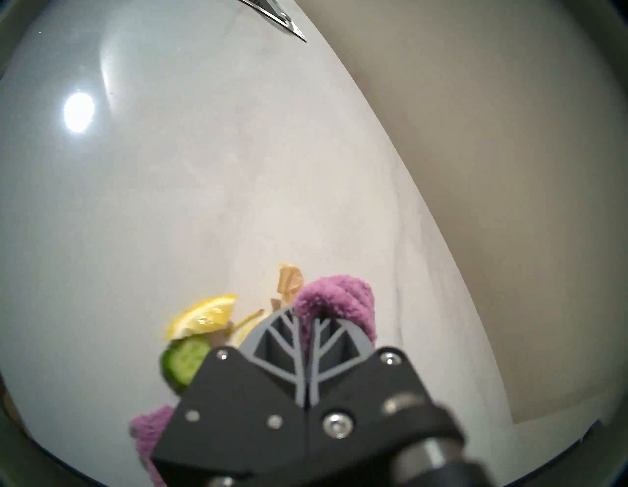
<question>Can you estimate how wide the lemon wedge @ <210, 315> actually is (cm)? Return JSON.</question>
<answer>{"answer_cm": 1.5}</answer>
<question>Depth of the purple fluffy cloth @ <339, 296> from the viewer (cm)? Return JSON.</question>
<answer>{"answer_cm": 9.6}</answer>
<question>Measure longest side of the lemon wedge @ <210, 315>. Use cm. Return JSON.</question>
<answer>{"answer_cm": 3.1}</answer>
<question>the depth at the lemon wedge @ <210, 315> (cm)? Return JSON.</question>
<answer>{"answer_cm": 11.3}</answer>
<question>What is the Euclidean distance between the purple fluffy cloth @ <339, 296> and the cucumber slice @ <182, 359> (cm)? Return JSON.</question>
<answer>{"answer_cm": 7.4}</answer>
